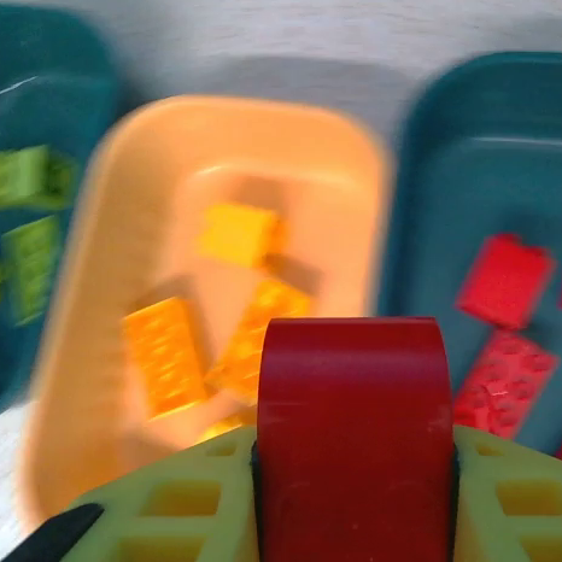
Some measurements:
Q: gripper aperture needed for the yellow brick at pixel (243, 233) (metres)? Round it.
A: 0.04 m.
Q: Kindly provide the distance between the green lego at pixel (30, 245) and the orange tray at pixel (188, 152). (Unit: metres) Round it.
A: 0.13 m.
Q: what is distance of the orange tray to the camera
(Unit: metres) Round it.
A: 0.29 m.
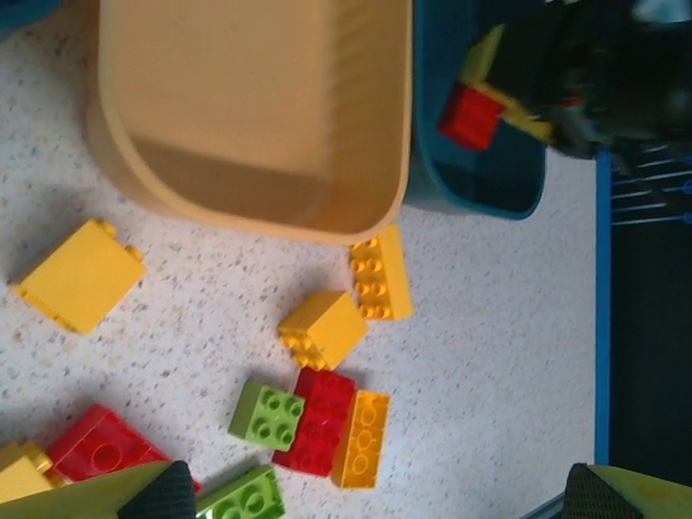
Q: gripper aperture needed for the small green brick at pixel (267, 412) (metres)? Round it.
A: 0.04 m.
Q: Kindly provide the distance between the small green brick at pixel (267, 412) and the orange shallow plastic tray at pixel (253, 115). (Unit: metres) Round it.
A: 0.17 m.
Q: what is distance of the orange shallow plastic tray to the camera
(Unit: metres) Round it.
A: 0.29 m.
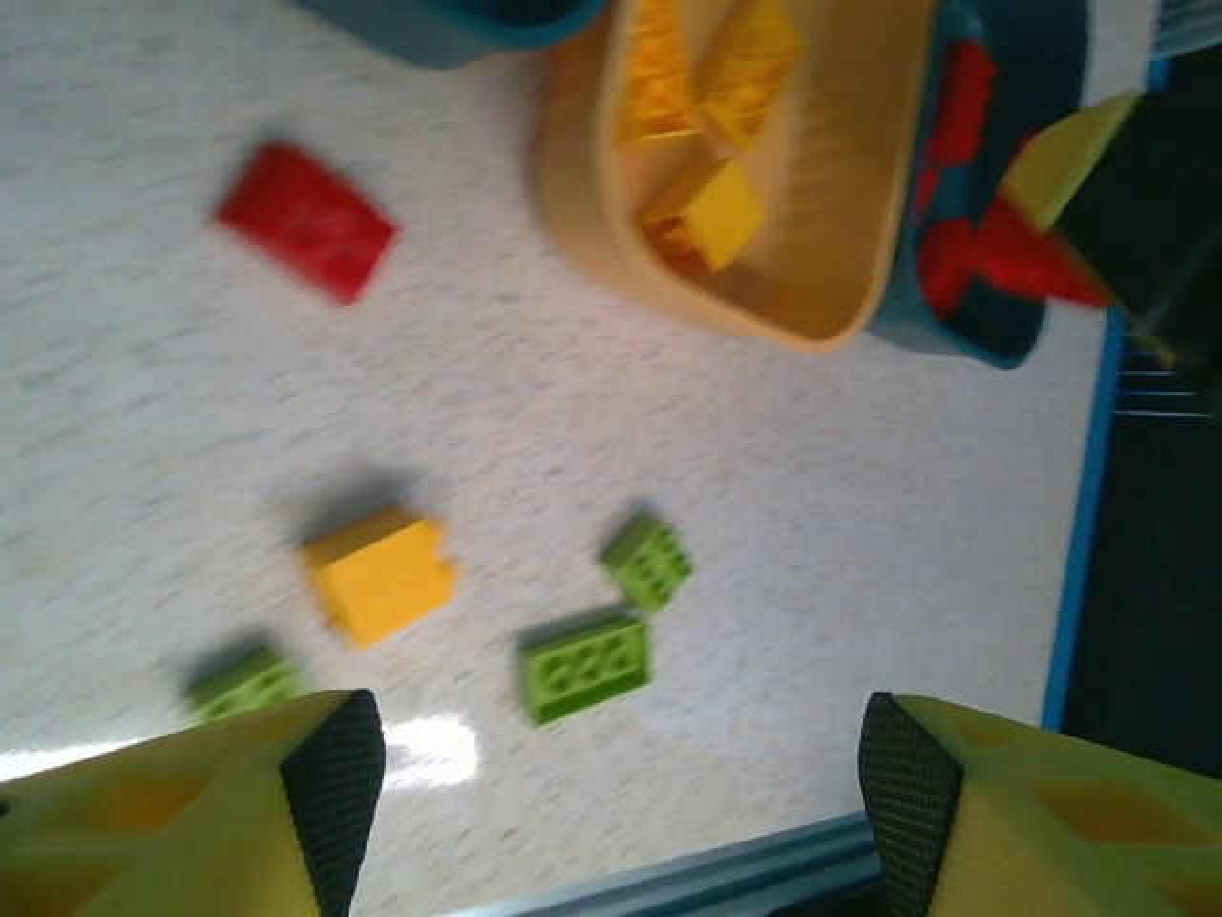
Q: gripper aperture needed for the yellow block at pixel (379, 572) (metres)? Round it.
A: 0.04 m.
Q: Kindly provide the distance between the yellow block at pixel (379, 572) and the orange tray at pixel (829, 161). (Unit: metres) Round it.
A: 0.29 m.
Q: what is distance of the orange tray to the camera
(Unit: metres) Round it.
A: 0.36 m.
